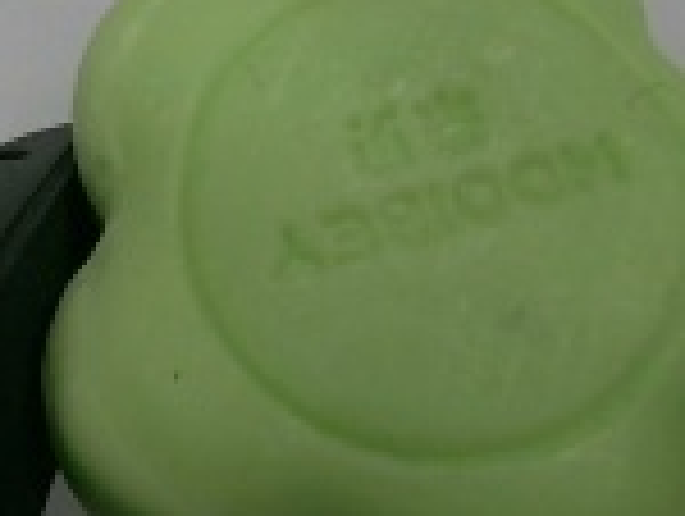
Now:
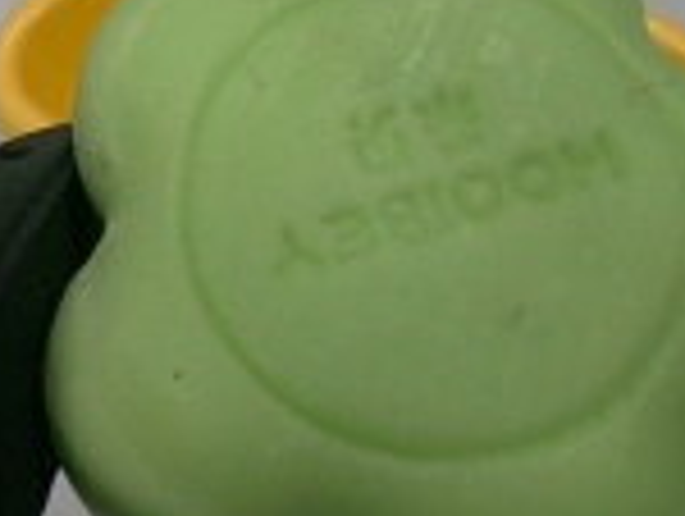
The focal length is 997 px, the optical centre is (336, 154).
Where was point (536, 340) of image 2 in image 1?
moved
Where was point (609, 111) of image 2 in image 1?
moved
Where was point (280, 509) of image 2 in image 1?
moved
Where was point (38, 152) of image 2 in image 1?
on the gripper
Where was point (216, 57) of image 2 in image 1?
moved
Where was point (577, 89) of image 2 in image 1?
moved
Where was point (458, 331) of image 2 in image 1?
moved
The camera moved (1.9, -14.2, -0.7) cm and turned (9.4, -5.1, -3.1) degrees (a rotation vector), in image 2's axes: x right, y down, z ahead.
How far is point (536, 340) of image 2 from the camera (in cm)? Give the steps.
In image 1: it moved, so can't triangulate
Depth ≈ 6.6 cm
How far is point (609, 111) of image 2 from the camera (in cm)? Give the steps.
In image 1: it moved, so can't triangulate
Depth ≈ 7.0 cm
